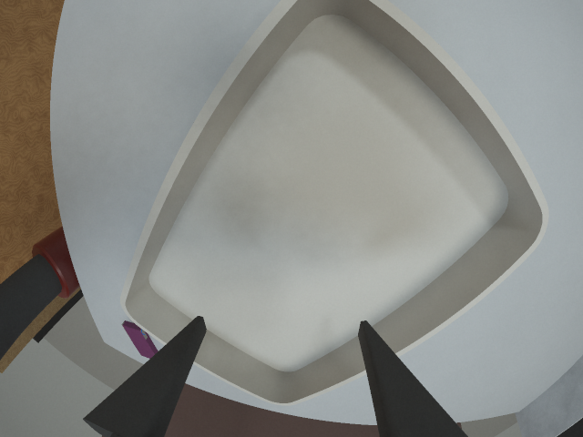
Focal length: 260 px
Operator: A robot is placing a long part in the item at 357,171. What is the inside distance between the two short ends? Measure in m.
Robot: 0.264
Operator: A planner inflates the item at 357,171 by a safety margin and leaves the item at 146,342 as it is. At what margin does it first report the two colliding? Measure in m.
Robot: 0.082
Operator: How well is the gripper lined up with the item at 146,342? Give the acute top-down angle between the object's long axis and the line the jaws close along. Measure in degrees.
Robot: 88
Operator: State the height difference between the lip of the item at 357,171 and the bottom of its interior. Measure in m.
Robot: 0.039
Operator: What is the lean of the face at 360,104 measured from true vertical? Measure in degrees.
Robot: 90
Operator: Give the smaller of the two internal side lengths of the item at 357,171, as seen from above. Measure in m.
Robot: 0.174
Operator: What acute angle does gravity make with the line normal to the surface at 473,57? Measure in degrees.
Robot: 0
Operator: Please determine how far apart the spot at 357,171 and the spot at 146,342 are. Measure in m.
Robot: 0.308
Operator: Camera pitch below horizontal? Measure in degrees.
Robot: 64
